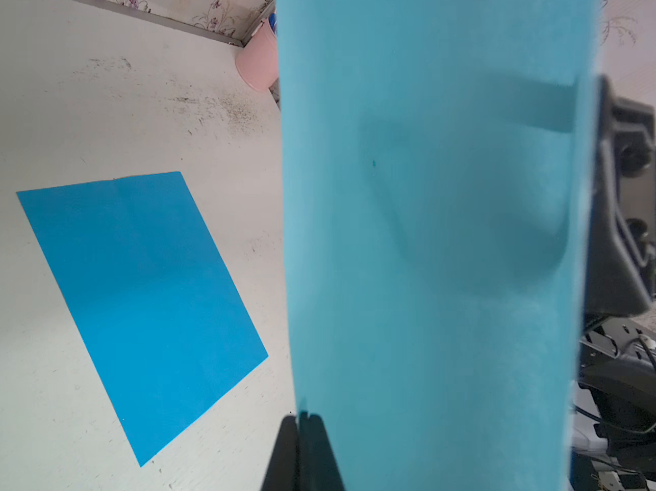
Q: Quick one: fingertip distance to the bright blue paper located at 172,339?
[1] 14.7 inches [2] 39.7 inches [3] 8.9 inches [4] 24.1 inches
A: [1]
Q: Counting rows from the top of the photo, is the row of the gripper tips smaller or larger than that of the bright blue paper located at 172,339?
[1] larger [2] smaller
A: [1]
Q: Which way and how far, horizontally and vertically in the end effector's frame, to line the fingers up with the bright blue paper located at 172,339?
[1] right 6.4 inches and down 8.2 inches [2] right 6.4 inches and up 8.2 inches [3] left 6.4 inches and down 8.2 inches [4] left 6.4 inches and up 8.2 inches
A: [3]
